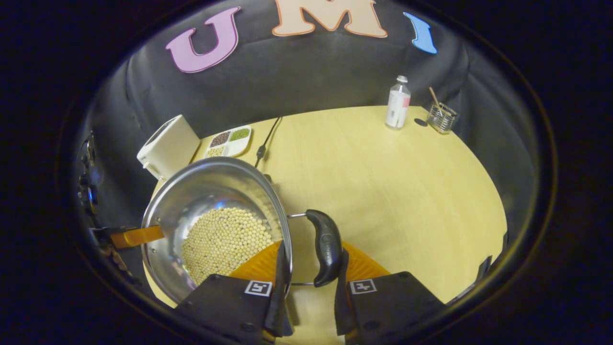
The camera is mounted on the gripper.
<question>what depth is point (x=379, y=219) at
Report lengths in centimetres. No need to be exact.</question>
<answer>25 cm or so.</answer>
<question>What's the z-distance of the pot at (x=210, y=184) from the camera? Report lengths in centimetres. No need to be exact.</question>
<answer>The pot at (x=210, y=184) sits about 21 cm away.</answer>
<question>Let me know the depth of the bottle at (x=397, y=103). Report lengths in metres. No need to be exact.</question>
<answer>0.32 m or so.</answer>
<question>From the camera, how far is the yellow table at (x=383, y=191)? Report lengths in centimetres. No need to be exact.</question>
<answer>Roughly 28 cm from the viewpoint.</answer>
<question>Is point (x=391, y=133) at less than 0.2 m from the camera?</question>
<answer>No.</answer>
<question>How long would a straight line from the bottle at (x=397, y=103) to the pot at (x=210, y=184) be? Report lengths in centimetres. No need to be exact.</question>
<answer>It comes to 48 cm.</answer>
